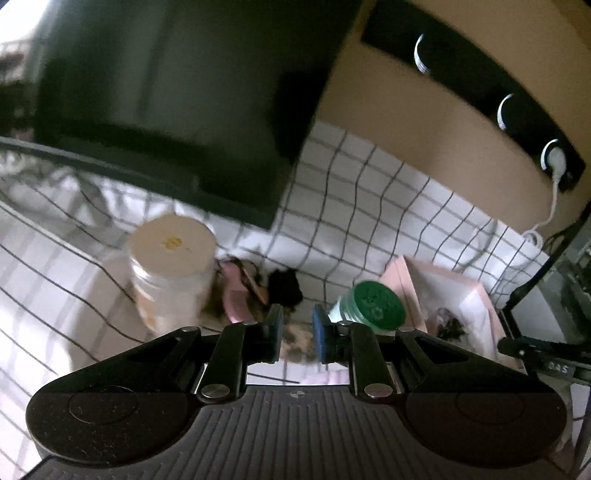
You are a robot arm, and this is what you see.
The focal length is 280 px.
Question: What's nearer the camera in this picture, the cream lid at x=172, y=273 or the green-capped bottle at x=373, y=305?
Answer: The cream lid.

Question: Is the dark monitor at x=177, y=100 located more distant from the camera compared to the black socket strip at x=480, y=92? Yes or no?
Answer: No.

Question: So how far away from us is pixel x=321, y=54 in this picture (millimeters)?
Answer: Around 183 millimeters.

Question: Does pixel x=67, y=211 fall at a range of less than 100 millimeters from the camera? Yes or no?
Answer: No.

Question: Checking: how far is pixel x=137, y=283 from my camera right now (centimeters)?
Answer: Around 19.6 centimeters.

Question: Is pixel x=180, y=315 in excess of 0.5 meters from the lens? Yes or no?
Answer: No.

